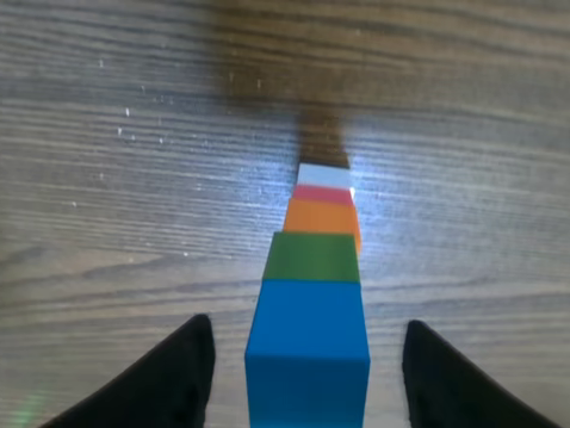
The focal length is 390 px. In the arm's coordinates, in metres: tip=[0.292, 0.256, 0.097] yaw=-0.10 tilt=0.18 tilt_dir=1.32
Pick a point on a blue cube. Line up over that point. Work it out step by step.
Blue cube: at (305, 358)
Where the gripper would land: (309, 334)
Error right in the image: about 0.000 m
Error up in the image: about 0.006 m, ignoring height (the point only appears below the landing spot because of the viewpoint)
Image right, in the arm's axes = (cos(yaw), sin(yaw)) = (cos(-0.10), sin(-0.10)) = (0.995, -0.100)
Image up, in the arm's axes = (-sin(yaw), cos(yaw)) = (0.100, 0.995)
Move = error right * image right + error up * image up = 0.000 * (0.995, -0.100) + 0.006 * (0.100, 0.995) = (0.001, 0.006) m
New position = tip + move = (0.292, 0.256) + (0.001, 0.006) = (0.293, 0.262) m
Distance to move = sqrt(0.001^2 + 0.006^2) = 0.006 m
Lined up before the move (within 0.02 m)? 0.006 < 0.02, so yes
